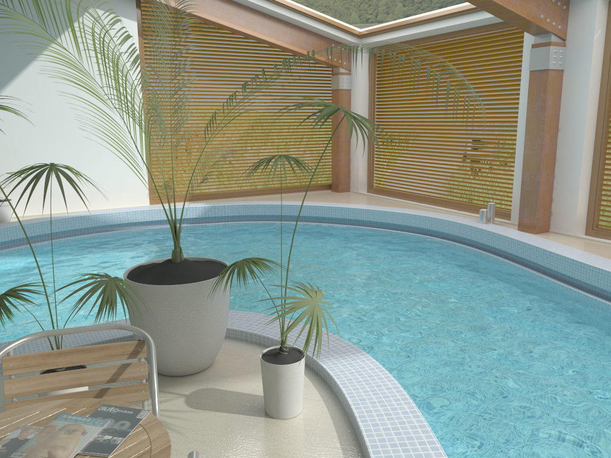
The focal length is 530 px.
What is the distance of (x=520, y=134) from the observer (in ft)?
25.3

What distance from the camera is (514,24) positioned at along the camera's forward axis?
22.2 feet

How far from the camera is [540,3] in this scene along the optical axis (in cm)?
657

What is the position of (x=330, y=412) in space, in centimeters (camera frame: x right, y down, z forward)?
(14, 101, 291)

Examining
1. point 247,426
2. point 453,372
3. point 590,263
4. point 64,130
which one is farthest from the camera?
point 64,130

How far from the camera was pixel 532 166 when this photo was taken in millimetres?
7226

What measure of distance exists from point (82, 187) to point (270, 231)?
345 cm

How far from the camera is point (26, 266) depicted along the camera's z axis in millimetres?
6863

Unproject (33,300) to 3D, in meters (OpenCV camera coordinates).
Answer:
(-2.85, 0.75, 5.54)

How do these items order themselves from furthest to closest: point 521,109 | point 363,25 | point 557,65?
point 363,25 > point 521,109 > point 557,65

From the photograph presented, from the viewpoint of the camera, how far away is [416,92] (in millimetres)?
10200

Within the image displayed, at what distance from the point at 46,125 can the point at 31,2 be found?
1.92 m

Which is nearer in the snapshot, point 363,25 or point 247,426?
point 247,426

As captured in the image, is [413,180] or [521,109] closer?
[521,109]

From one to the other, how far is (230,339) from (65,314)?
2.17 m

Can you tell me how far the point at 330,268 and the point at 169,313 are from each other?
3.71m

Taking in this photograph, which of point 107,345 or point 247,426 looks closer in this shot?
point 107,345

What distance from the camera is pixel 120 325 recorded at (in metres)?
2.26

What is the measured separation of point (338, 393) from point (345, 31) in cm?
891

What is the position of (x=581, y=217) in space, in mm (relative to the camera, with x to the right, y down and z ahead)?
(3713, -149, 7120)

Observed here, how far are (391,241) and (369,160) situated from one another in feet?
11.9

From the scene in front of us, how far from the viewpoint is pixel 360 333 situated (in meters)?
4.64

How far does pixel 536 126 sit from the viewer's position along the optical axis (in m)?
7.11
